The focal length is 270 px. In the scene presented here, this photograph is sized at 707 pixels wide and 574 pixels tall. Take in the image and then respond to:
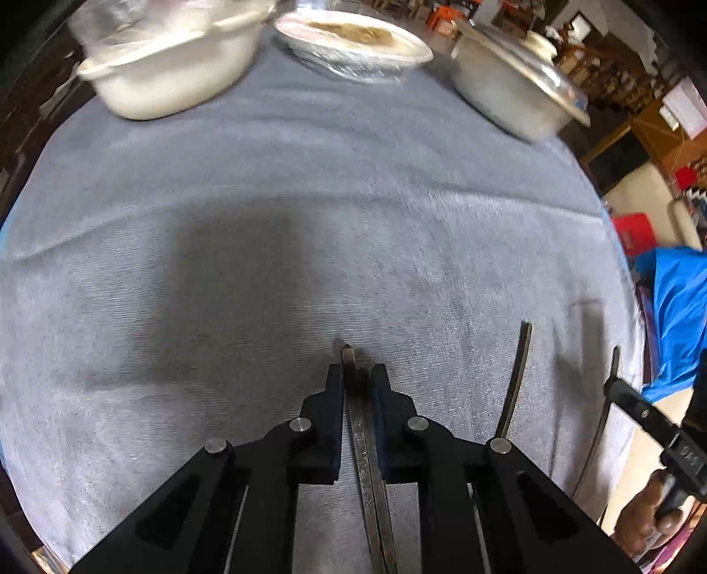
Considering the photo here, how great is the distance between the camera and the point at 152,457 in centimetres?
9.9

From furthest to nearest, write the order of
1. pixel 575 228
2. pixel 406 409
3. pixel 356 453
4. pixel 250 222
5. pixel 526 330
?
pixel 575 228, pixel 526 330, pixel 250 222, pixel 356 453, pixel 406 409

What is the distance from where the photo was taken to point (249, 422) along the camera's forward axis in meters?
0.12

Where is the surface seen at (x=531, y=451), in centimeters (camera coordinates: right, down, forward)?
(13.6, 11.3, 15.1)

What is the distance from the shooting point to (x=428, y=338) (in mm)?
153

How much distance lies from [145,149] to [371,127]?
18.8 cm

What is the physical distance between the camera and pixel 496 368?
6.28 inches

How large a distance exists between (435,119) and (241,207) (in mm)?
209

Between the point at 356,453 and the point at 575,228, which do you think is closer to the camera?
the point at 356,453

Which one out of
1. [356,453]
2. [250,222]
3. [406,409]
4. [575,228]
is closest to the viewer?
[406,409]

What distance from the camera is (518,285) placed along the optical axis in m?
0.18

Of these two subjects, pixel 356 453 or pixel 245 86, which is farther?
pixel 245 86

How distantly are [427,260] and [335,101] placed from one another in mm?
168

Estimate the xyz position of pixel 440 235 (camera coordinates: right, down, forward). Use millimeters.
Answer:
(60, -47, 175)

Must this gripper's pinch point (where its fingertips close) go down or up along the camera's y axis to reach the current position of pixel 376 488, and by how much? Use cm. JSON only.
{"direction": "down", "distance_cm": 6.5}

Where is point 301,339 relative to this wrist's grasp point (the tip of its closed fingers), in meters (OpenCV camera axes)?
(-0.026, -0.016, 0.006)

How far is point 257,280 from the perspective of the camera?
5.47 inches

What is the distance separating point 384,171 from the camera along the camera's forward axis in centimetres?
17.9

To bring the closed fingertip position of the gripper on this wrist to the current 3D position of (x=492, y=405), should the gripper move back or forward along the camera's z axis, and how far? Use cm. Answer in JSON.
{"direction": "forward", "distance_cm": 2.1}

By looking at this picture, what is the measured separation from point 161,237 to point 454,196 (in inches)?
8.20

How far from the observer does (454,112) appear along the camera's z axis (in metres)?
0.23

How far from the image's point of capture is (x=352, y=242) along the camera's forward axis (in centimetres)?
15.8

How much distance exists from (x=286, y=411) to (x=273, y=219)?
0.11 m

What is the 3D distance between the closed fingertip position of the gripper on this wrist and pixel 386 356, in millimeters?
24

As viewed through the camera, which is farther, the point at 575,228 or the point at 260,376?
the point at 575,228

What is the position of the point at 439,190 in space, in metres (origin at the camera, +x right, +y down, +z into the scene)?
(0.066, -0.086, 0.187)

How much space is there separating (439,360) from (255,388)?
103 mm
